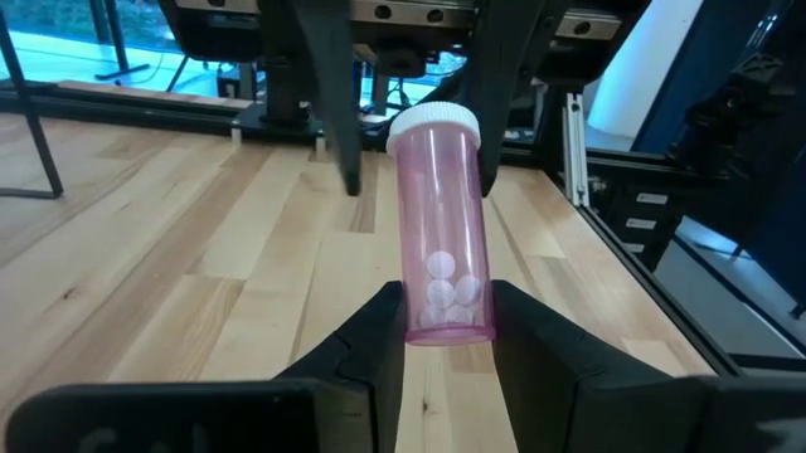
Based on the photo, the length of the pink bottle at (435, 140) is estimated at sixty-three millimetres.
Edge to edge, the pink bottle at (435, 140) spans twenty millimetres.
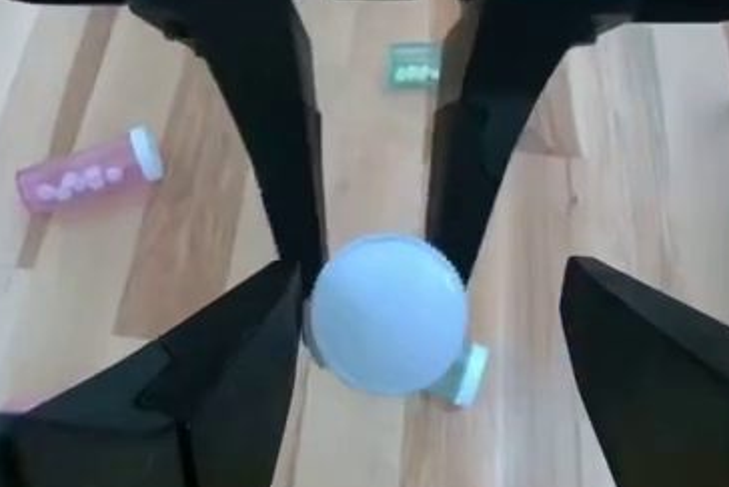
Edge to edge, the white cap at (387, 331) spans twenty-five millimetres.
